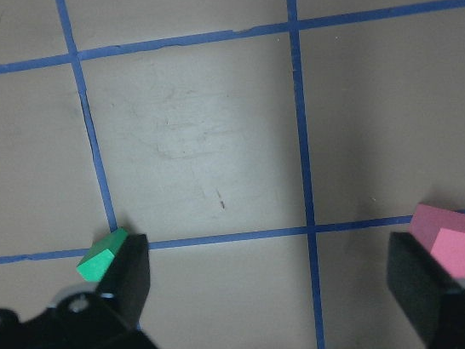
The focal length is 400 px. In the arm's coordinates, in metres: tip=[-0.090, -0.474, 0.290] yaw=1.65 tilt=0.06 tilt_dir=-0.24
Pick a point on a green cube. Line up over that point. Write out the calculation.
Green cube: pixel (97, 260)
Going straight down, the gripper lands at: (259, 111)
Offset right in the image ≈ -0.181 m
Offset up in the image ≈ -0.157 m
Image right, in the arm's axes = (cos(yaw), sin(yaw)) = (cos(1.65), sin(1.65)) = (-0.079, 0.997)
Image up, in the arm's axes = (-sin(yaw), cos(yaw)) = (-0.997, -0.079)
Move = offset right × image right + offset up × image up = -0.181 × (-0.079, 0.997) + (-0.157) × (-0.997, -0.079) = (0.171, -0.168) m
Goal = tip + move = (-0.090, -0.474) + (0.171, -0.168) = (0.081, -0.642) m
Length of the move = √(0.171² + (-0.168)²) = 0.240 m
Lined up already (within 0.02 m)? 0.240 ≥ 0.02, so no
